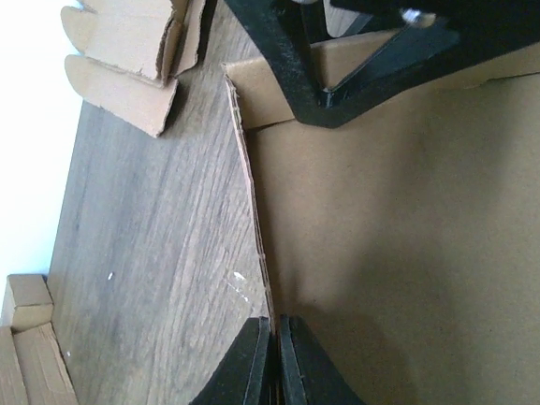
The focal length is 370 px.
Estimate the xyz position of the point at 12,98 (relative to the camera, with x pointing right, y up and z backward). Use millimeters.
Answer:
(-368, 148, -523)

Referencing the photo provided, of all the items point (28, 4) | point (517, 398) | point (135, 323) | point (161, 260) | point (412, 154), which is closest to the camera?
point (517, 398)

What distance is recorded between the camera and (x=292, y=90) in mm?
104

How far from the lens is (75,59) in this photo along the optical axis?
0.531 meters

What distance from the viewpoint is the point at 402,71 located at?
3.41 inches

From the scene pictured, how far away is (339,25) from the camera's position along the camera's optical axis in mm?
212

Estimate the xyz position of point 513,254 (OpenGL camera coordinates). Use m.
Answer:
(0.077, -0.017, -0.114)

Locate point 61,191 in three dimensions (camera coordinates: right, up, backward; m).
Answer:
(-0.348, 0.019, -0.610)

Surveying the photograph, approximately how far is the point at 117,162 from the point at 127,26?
6.15 inches

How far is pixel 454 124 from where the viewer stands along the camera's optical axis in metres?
0.123

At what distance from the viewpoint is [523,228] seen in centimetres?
11.6

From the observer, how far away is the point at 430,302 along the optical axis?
0.357ft

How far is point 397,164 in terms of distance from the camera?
12.3 cm

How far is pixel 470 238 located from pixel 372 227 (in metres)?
0.031

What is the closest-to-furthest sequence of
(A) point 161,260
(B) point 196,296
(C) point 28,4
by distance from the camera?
1. (B) point 196,296
2. (A) point 161,260
3. (C) point 28,4

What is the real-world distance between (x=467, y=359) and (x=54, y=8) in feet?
2.090

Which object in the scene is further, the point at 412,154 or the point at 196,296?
the point at 196,296

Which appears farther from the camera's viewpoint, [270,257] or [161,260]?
[161,260]

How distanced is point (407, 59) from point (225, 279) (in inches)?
8.59

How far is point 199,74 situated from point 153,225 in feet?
0.493

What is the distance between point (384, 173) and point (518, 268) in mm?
51

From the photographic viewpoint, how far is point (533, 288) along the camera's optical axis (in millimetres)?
111

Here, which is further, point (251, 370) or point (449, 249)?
point (449, 249)
